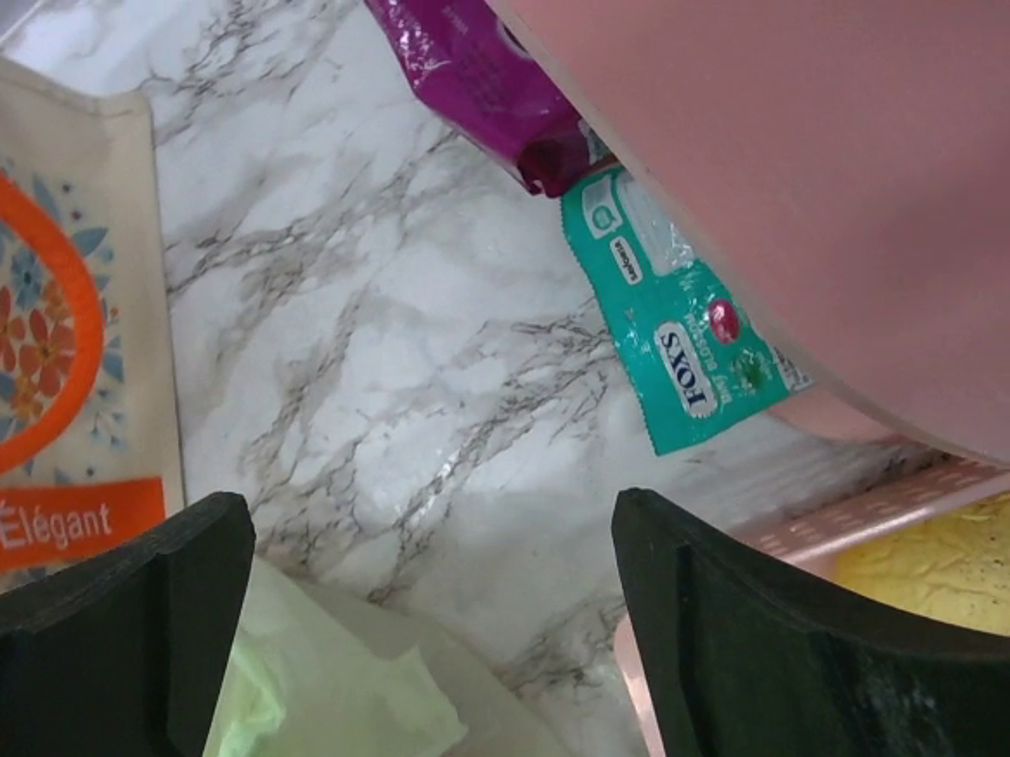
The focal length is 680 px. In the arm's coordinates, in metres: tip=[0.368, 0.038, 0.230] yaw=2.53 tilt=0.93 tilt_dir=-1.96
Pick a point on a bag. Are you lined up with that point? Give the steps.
Bag: pixel (42, 425)
Where the gripper would land if it went straight down: (564, 467)
Offset right in the image ≈ -0.205 m
Offset up in the image ≈ 0.024 m
Image right, in the arm's axes = (cos(yaw), sin(yaw)) = (cos(2.53), sin(2.53)) = (-0.819, 0.574)
Image up, in the arm's axes = (-sin(yaw), cos(yaw)) = (-0.574, -0.819)
Move = offset right · image right + offset up · image up = -0.205 · (-0.819, 0.574) + 0.024 · (-0.574, -0.819) = (0.154, -0.137) m
Goal = tip + move = (0.368, 0.038) + (0.154, -0.137) = (0.522, -0.099) m
Length of the move = √(0.154² + (-0.137)²) = 0.206 m
Lined up (within 0.02 m)? 0.206 ≥ 0.02, so no
